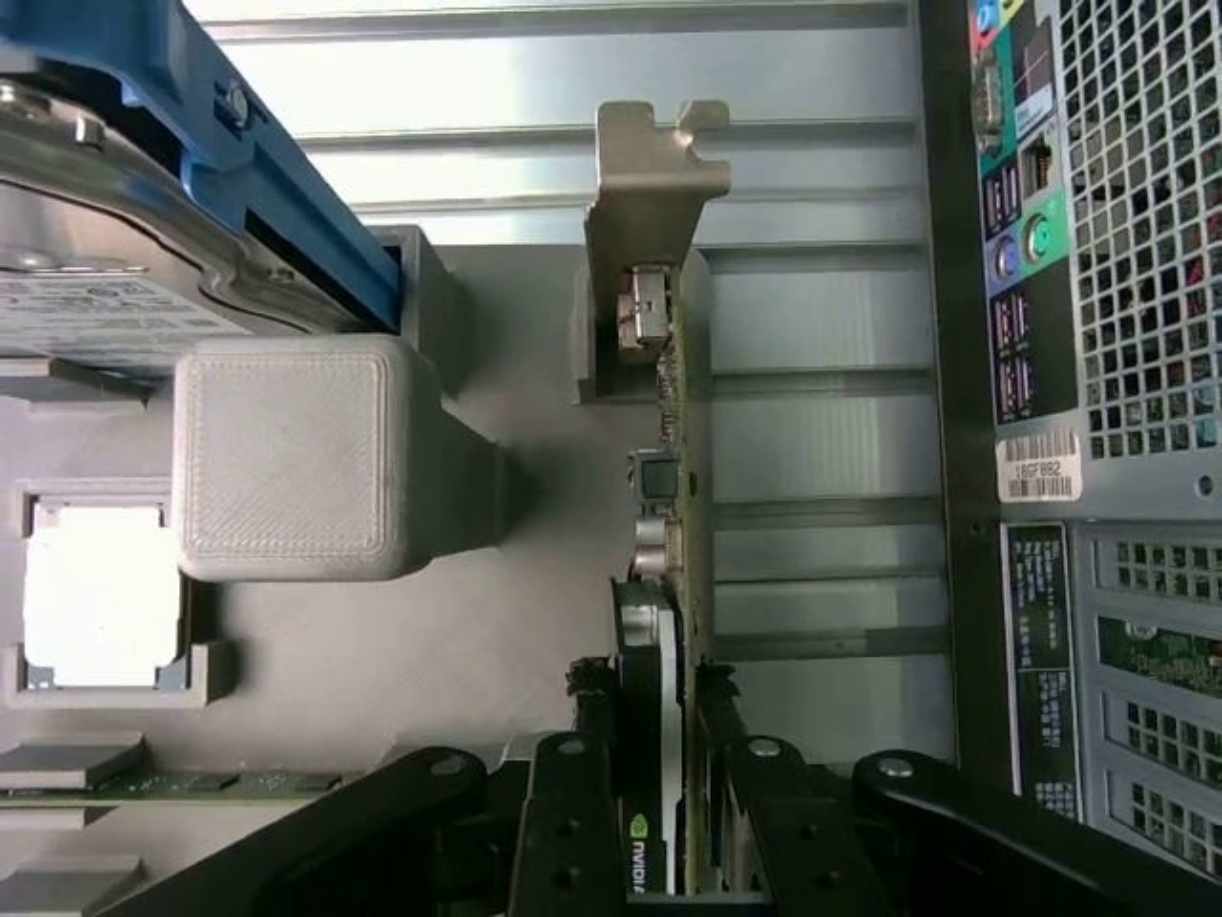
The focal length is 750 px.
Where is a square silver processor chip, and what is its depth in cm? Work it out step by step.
Location: (104, 583)
Edge pixels: (103, 507), (103, 686)
Size in pixels = 686 - 507 = 179 px
True size ≈ 4.9 cm
Depth = focal length × true size / size in pixels = 750 × 4.9 / 179 = 20.5 cm
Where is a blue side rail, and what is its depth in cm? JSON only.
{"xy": [243, 170], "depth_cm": 10.9}
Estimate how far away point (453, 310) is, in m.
0.219
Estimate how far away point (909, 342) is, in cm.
23.1
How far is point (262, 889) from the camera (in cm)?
7.5
